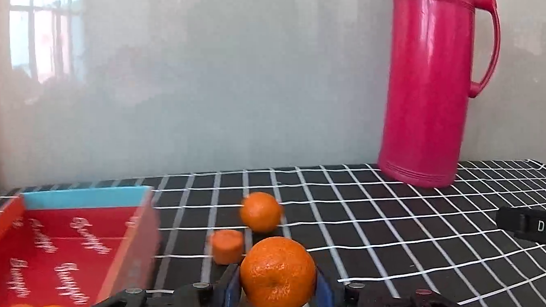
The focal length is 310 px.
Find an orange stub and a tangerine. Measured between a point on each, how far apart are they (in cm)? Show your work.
Orange stub: pixel (227, 244), depth ≈ 25.4 cm
Tangerine: pixel (277, 271), depth ≈ 12.7 cm
Difference in the image plane ≈ 4.3 cm
Depth difference = 25.4 - 12.7 = 12.7 cm
Straight-line distance = √(difference in the image plane² + depth difference²) = √(4.3² + 12.7²) = 13.4 cm
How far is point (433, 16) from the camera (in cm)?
31.2
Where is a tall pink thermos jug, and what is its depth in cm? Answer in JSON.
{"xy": [431, 87], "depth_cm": 35.7}
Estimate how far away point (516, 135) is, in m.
0.530
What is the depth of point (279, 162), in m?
0.488
